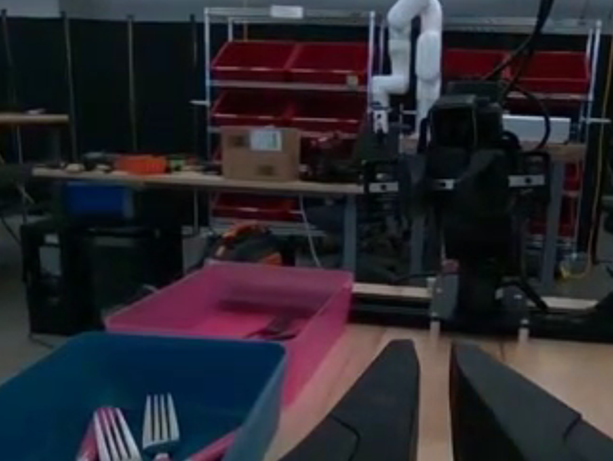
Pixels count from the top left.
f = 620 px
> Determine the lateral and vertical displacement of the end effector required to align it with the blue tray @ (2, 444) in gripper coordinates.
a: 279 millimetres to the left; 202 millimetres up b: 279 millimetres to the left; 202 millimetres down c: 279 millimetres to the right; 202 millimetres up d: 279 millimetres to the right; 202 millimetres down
b
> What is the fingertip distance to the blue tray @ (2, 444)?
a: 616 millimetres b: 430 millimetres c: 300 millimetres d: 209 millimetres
b
